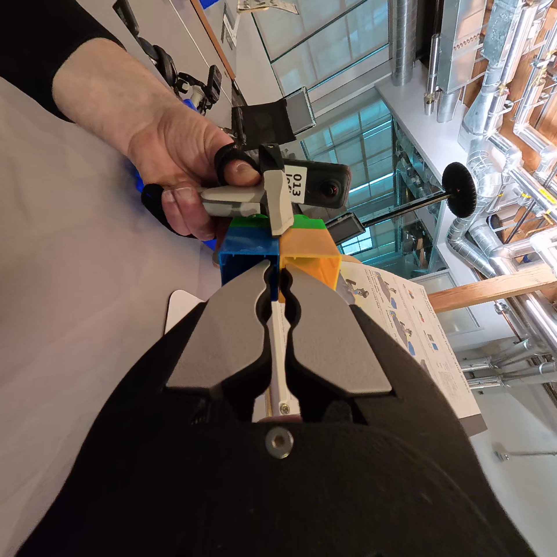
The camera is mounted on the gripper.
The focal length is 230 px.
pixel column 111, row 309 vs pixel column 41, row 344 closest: Pixel column 41, row 344
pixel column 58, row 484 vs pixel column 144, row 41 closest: Pixel column 58, row 484
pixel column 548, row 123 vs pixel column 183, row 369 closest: Pixel column 183, row 369
